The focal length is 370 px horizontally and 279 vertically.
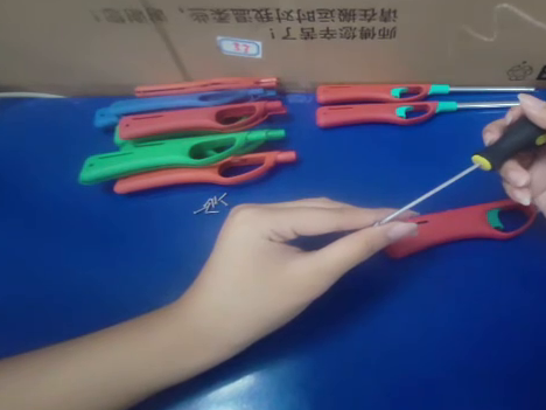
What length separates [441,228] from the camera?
27.0 cm

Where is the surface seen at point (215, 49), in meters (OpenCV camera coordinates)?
(-0.064, -0.215, 0.391)

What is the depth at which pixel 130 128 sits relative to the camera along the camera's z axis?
0.383 meters

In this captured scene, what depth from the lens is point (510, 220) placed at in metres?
0.268

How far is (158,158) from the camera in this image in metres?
0.347

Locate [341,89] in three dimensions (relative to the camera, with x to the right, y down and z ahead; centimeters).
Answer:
(7.3, -17.0, 39.6)

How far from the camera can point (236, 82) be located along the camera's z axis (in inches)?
16.51

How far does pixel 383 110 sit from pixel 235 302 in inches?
11.06

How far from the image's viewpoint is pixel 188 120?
14.82 inches

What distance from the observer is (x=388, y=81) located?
396 millimetres

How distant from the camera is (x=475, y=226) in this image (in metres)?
0.268

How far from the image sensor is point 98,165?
0.356 metres

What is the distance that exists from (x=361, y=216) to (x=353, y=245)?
21mm

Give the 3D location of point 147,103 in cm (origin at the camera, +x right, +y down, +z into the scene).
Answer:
(-12.6, -13.9, 41.0)
